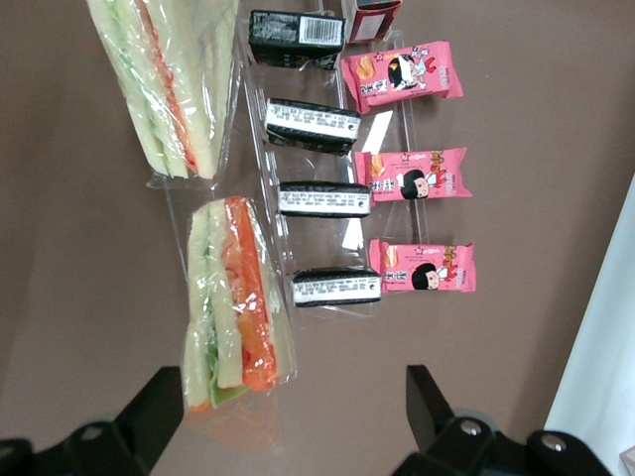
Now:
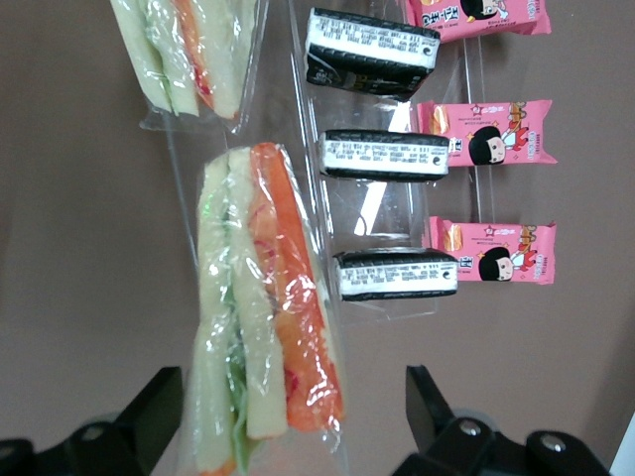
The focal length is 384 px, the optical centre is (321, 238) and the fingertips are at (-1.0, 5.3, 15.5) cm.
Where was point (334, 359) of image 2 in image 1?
[273, 342]
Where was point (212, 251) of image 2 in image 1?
[198, 275]
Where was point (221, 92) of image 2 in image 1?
[203, 163]
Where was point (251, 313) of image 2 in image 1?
[222, 315]
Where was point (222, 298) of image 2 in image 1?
[204, 306]
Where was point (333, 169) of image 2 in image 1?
[286, 211]
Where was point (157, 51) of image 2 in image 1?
[159, 140]
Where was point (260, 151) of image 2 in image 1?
[231, 203]
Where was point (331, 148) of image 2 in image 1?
[284, 196]
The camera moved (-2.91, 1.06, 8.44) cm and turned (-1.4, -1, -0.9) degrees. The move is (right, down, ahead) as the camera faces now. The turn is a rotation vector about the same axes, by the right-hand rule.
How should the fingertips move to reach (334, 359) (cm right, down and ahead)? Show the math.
Match in image 1: (273, 342)
Lens distortion: small
With the camera's turn undone = (273, 342) rotated by (1.4, 1, 0.9) degrees = (279, 331)
Disparity in x = 279 - 334 = -55 px
Pixels from centre = 279 - 321 = -42 px
Depth = (focal length * move right - pixels from centre * move ahead) / disparity = (384 * (-2.91) - (-42) * 8.44) / (-55) = (-1117.44 - (-354.48)) / (-55) = -762.96 / (-55) = 13.9 cm
Right of the camera = (x - centre x) * depth / focal length = (334 - 321) * 13.9 / 384 = 0.5 cm
Down from the camera = (y - centre y) * depth / focal length = (359 - 238) * 13.9 / 384 = 4.4 cm
From the fingertips = (right, down, depth) - fingertips = (0.5, 4.4, 13.9) - (-1.0, 5.3, 15.5) = (1.5, -0.9, -1.6) cm
Between the fingers? maybe
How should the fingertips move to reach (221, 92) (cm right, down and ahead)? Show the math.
Match in image 1: (203, 163)
Lens distortion: small
With the camera's turn undone = (203, 163) rotated by (1.4, 1, 0.9) degrees = (211, 152)
Disparity in y = 152 - 92 = 60 px
Pixels from centre = 152 - 238 = -86 px
Depth = (focal length * move down - pixels from centre * move ahead) / disparity = (384 * 1.06 - (-86) * 8.44) / 60 = (407.04 - (-725.84)) / 60 = 1132.88 / 60 = 18.9 cm
Right of the camera = (x - centre x) * depth / focal length = (221 - 321) * 18.9 / 384 = -4.9 cm
Down from the camera = (y - centre y) * depth / focal length = (92 - 238) * 18.9 / 384 = -7.2 cm
From the fingertips = (right, down, depth) - fingertips = (-4.9, -7.2, 18.9) - (-1.0, 5.3, 15.5) = (-3.9, -12.5, 3.4) cm
Between the fingers? no
